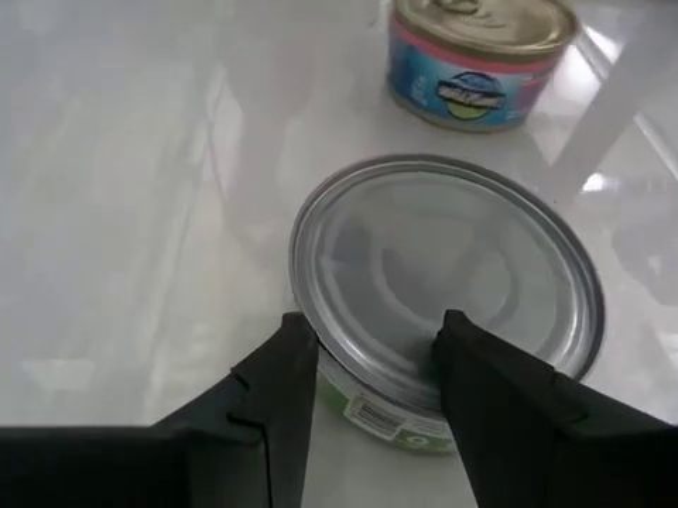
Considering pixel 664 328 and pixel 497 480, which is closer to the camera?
pixel 497 480

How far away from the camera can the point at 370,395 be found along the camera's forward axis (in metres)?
0.106

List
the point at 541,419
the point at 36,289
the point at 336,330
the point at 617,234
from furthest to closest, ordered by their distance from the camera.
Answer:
1. the point at 617,234
2. the point at 36,289
3. the point at 336,330
4. the point at 541,419

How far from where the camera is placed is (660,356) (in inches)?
6.81

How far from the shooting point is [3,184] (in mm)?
180

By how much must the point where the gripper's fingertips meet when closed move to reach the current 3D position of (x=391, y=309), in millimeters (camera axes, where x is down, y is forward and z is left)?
(-6, 6, -5)

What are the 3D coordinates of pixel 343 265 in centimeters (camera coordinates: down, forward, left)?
(0.3, 12.1, -0.1)

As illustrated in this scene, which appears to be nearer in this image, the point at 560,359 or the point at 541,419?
the point at 541,419

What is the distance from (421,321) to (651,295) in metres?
0.131

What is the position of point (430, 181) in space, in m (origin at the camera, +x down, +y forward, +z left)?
(-0.022, 0.139, -0.027)

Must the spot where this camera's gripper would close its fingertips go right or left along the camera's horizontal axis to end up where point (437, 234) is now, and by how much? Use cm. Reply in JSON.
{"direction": "right", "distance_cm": 1.9}

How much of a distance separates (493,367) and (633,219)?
0.180 m

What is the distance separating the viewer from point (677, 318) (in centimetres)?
18.4

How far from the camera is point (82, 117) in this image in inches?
8.11

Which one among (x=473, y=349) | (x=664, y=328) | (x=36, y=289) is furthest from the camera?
(x=664, y=328)

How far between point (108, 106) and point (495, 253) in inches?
7.35

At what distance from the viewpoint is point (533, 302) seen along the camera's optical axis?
12.0cm

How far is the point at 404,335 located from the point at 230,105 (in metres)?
0.161

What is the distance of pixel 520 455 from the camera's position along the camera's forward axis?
2.64 inches

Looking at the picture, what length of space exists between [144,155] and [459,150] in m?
0.147

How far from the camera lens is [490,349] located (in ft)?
0.276

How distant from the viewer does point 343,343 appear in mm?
108

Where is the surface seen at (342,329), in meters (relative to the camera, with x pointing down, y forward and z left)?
(0.018, 0.110, -0.001)

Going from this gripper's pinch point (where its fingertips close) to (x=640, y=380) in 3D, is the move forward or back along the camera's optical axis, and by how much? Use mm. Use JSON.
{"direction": "forward", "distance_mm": 57}

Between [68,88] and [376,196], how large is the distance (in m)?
0.174

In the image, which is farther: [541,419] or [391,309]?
[391,309]

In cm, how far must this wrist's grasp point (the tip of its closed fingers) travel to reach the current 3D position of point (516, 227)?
5.5
